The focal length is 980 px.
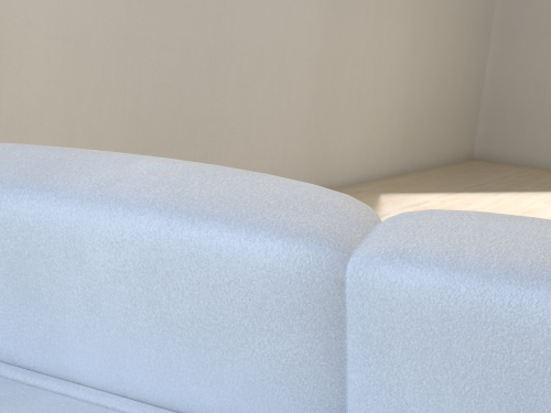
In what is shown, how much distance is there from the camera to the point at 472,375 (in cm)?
92

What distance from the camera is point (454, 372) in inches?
36.6

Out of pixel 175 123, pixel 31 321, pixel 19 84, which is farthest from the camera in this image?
pixel 175 123

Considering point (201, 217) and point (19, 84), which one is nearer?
point (201, 217)

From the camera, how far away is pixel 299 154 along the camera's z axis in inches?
272

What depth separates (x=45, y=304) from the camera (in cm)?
115

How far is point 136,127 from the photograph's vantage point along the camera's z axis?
5.02 meters

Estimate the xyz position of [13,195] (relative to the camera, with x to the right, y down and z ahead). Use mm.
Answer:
(-300, -12, 1123)

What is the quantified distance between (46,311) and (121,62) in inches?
149

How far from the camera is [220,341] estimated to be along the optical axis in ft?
3.45

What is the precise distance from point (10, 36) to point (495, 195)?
5.05 meters

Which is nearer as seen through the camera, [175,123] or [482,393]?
[482,393]

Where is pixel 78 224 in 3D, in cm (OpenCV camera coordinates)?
(-22, 2, 108)

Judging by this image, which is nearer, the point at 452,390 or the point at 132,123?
the point at 452,390

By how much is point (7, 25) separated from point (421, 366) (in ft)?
11.4

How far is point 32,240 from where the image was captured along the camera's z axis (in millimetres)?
1118

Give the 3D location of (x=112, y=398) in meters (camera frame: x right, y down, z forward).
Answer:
(-0.19, 0.23, 1.14)

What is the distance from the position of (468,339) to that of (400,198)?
21.4ft

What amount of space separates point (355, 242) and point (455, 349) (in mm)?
151

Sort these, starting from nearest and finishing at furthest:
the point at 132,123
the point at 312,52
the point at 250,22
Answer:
the point at 132,123 < the point at 250,22 < the point at 312,52

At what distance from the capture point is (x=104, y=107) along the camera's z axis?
4746 millimetres

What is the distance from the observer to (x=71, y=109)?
4516mm

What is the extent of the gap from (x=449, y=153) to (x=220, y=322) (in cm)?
955
